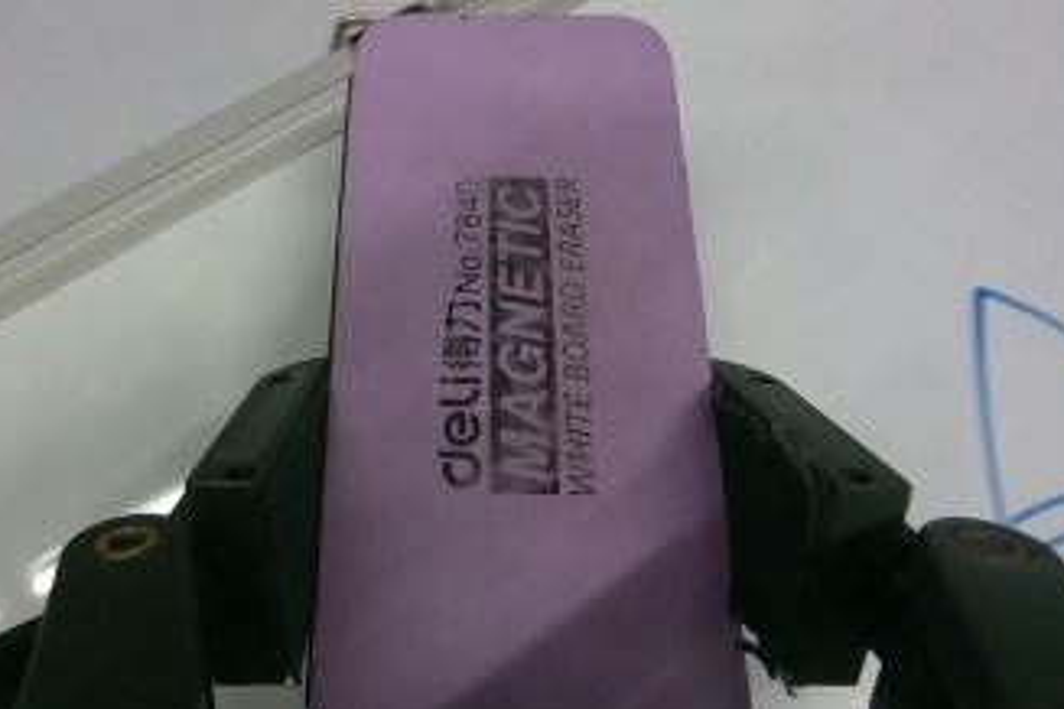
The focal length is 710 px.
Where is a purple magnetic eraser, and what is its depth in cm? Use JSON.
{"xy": [528, 658], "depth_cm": 7.7}
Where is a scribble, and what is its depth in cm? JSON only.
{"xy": [990, 300], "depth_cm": 12.8}
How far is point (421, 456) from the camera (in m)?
0.083
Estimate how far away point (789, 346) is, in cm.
12.5
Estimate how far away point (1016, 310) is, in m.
0.127
